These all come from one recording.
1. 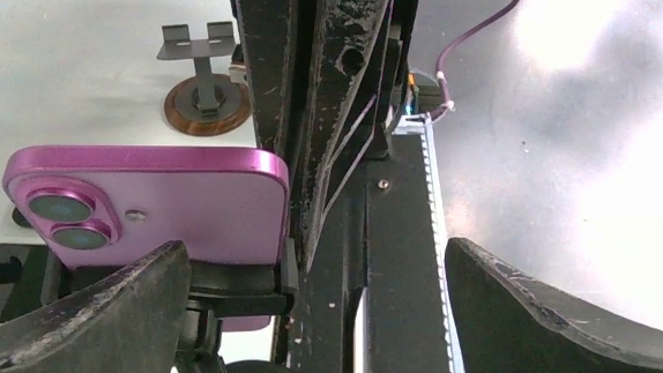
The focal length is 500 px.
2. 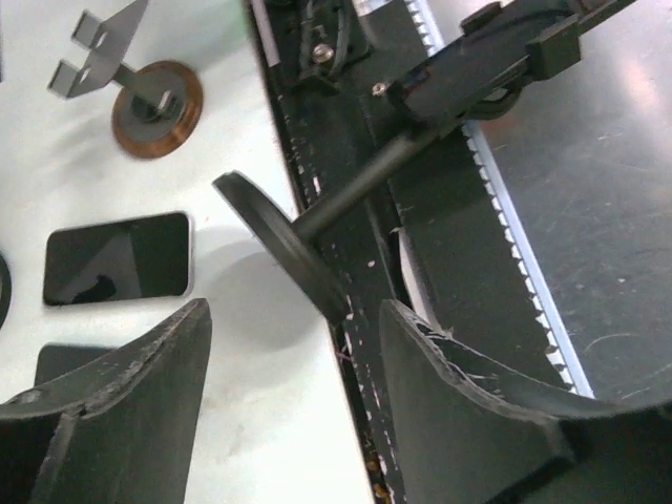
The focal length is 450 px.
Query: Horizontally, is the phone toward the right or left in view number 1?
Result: Left
